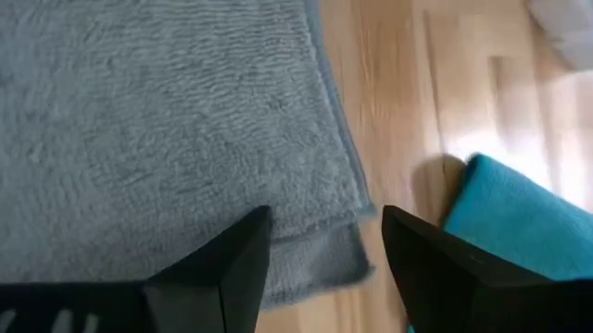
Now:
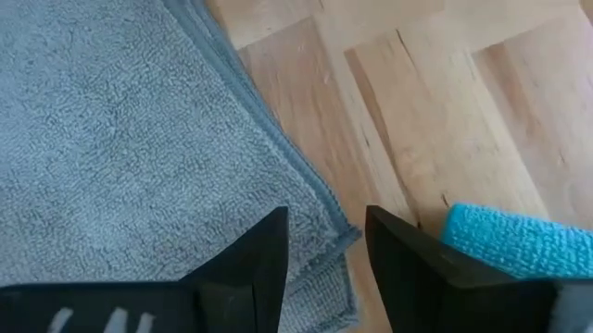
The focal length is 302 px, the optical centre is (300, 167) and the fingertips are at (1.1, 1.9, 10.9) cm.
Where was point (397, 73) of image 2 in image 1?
[453, 45]
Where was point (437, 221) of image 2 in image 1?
[460, 168]
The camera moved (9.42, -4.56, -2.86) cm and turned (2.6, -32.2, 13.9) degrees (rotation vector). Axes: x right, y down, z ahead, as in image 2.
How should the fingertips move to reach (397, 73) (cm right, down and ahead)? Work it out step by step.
Match in image 1: (453, 45)
Lens distortion: small
With the camera's turn undone = (453, 45) rotated by (-2.6, 32.2, -13.9) degrees = (715, -92)
Parallax in x = 715 − 397 = 318 px
Pixels from centre = 715 − 300 = 415 px
Depth = (focal length × move right − pixels from centre × move ahead) / parallax = (302 × 9.42 − 415 × (-2.86)) / 318 = (2844.84 − (-1186.9)) / 318 = 4031.74 / 318 = 12.7 cm
Right of the camera = (x − centre x) × depth / focal length = (397 − 300) × 12.7 / 302 = 4.1 cm
Down from the camera = (y − centre y) × depth / focal length = (73 − 167) × 12.7 / 302 = -4.0 cm
From the fingertips = (right, down, depth) − fingertips = (4.1, -4.0, 12.7) − (1.1, 1.9, 10.9) = (3.0, -5.9, 1.8) cm
Would closing now pinch that exact spot? no
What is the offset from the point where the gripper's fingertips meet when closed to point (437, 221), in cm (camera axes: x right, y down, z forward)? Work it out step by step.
Match in image 1: (460, 168)
Lens distortion: small
With the camera's turn undone = (460, 168) rotated by (-2.6, 32.2, -13.9) degrees = (813, 89)
Parallax in x = 813 − 437 = 376 px
Pixels from centre = 813 − 300 = 513 px
Depth = (focal length × move right − pixels from centre × move ahead) / parallax = (302 × 9.42 − 513 × (-2.86)) / 376 = (2844.84 − (-1467.18)) / 376 = 4312.02 / 376 = 11.5 cm
Right of the camera = (x − centre x) × depth / focal length = (437 − 300) × 11.5 / 302 = 5.2 cm
Down from the camera = (y − centre y) × depth / focal length = (221 − 167) × 11.5 / 302 = 2.1 cm
From the fingertips = (right, down, depth) − fingertips = (5.2, 2.1, 11.5) − (1.1, 1.9, 10.9) = (4.1, 0.2, 0.6) cm
Would closing now pinch that exact spot? maybe
